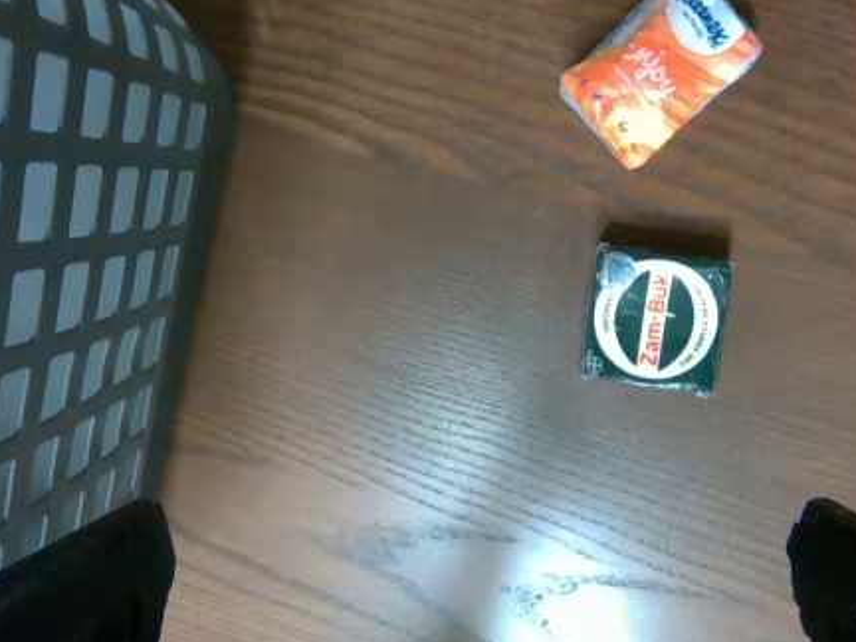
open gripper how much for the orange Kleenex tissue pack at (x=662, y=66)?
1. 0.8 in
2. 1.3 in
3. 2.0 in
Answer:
3
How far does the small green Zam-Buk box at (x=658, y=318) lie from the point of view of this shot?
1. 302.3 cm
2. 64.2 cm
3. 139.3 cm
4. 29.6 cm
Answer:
4
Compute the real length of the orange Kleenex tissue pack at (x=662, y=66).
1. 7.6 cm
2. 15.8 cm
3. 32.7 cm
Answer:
1
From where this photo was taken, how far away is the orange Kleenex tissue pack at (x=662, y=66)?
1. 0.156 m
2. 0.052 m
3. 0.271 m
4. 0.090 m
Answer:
3
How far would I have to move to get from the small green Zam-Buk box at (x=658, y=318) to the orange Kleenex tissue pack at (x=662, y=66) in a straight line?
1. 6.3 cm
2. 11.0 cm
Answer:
2
